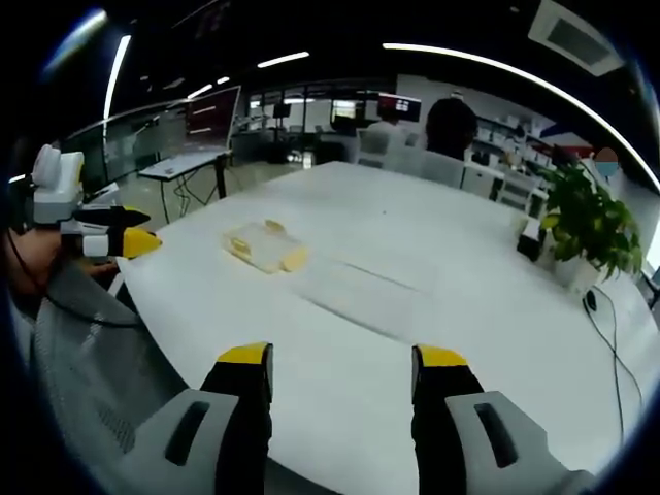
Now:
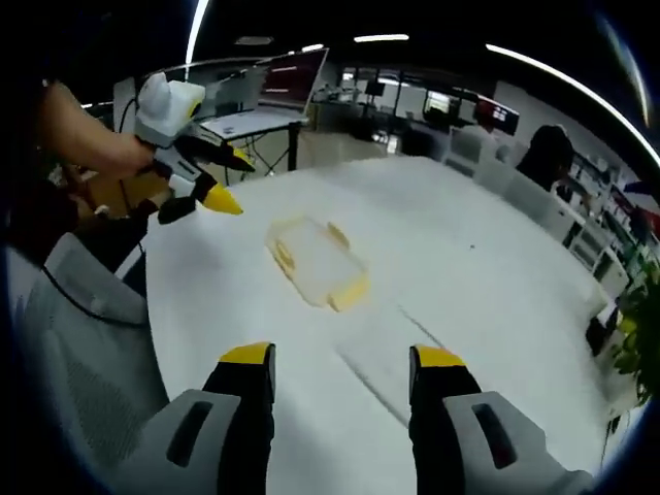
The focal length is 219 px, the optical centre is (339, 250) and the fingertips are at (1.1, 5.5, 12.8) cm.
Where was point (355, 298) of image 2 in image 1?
[300, 261]
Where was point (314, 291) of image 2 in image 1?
[268, 264]
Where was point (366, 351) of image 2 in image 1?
[319, 289]
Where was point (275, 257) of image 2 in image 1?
[232, 252]
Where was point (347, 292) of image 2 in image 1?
[293, 259]
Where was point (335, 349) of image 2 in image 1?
[294, 293]
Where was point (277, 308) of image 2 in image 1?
[244, 282]
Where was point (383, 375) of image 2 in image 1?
[337, 301]
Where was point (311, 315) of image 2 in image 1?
[270, 279]
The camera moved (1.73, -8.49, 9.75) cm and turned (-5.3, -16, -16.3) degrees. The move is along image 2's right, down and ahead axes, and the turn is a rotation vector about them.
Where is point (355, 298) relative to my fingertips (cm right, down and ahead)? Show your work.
In image 1: (300, 261)
Lens distortion: small
Without the rotation = (300, 261) rotated by (5.3, 16, 16.3) degrees = (362, 238)
Parallax in y = 238 - 298 = -60 px
Pixels from centre = 238 - 250 = -12 px
Depth = (focal length × move down - pixels from centre × move ahead) / parallax = (219 × (-8.49) - (-12) × 9.75) / (-60) = (-1859.31 - (-117)) / (-60) = -1742.31 / (-60) = 29.0 cm
Right of the camera = (x - centre x) × depth / focal length = (355 - 339) × 29.0 / 219 = 2.1 cm
Down from the camera = (y - centre y) × depth / focal length = (298 - 250) × 29.0 / 219 = 6.4 cm
Offset = (right, down, depth) - fingertips = (2.1, 6.4, 29.0) - (1.1, 5.5, 12.8) = (1.0, 0.9, 16.2) cm
Between the fingers? no
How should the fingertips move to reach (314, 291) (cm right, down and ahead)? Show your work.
In image 1: (268, 264)
Lens distortion: small
Without the rotation = (268, 264) rotated by (5.3, 16, 16.3) degrees = (332, 233)
Parallax in y = 233 - 291 = -58 px
Pixels from centre = 233 - 250 = -17 px
Depth = (focal length × move down - pixels from centre × move ahead) / parallax = (219 × (-8.49) - (-17) × 9.75) / (-58) = (-1859.31 - (-165.75)) / (-58) = -1693.56 / (-58) = 29.2 cm
Right of the camera = (x - centre x) × depth / focal length = (314 - 339) × 29.2 / 219 = -3.3 cm
Down from the camera = (y - centre y) × depth / focal length = (291 - 250) × 29.2 / 219 = 5.5 cm
Offset = (right, down, depth) - fingertips = (-3.3, 5.5, 29.2) - (1.1, 5.5, 12.8) = (-4.4, 0.0, 16.4) cm
Between the fingers? no
